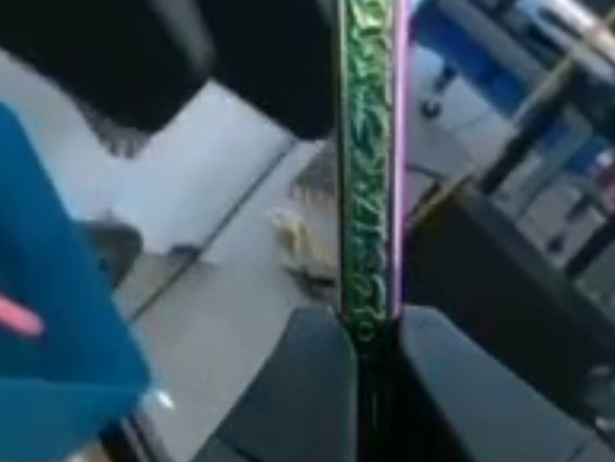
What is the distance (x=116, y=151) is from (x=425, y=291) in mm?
942

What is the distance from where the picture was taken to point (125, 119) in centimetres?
10.4

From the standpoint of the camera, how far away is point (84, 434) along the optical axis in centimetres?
53.3

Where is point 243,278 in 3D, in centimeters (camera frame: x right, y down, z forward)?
(-17.6, 12.7, 282.9)

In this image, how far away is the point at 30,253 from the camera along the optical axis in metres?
0.622

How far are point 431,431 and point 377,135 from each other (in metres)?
0.027

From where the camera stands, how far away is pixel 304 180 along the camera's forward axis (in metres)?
3.686

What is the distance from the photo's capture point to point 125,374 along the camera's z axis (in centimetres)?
54.7

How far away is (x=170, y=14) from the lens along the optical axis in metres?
0.100

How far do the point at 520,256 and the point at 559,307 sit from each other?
0.161 meters

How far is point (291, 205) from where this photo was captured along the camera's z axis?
11.343 ft

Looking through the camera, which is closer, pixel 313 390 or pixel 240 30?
pixel 313 390

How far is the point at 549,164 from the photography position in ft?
11.727

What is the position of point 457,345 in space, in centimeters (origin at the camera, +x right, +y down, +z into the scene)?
(1.4, 1.0, 9.5)

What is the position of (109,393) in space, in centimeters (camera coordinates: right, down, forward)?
(-9.8, 8.0, 51.2)

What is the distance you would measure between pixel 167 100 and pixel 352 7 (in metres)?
0.023

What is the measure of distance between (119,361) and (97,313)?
0.115 ft

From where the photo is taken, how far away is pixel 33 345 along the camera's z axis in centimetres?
59.7

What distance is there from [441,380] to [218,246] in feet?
9.231
